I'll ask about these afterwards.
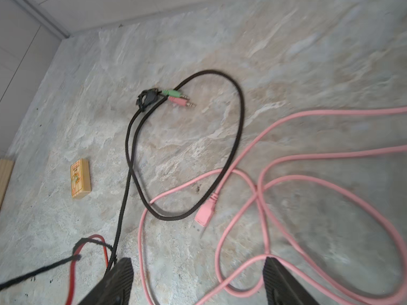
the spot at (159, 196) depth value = 22.9 cm
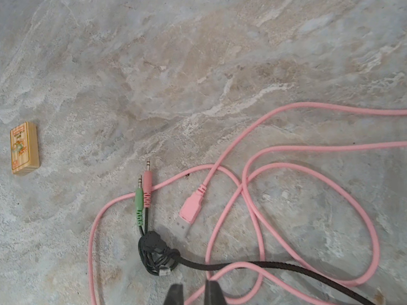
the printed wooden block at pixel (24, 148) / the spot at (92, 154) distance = 9.1 cm
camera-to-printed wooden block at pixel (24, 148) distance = 31.0 cm
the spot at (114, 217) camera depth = 26.8 cm
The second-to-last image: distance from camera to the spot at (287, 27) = 23.9 cm
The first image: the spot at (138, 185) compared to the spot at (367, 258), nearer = the spot at (367, 258)
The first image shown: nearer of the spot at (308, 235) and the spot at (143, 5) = the spot at (308, 235)
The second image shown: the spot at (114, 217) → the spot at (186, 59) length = 18.5 cm
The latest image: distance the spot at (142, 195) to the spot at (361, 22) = 27.0 cm
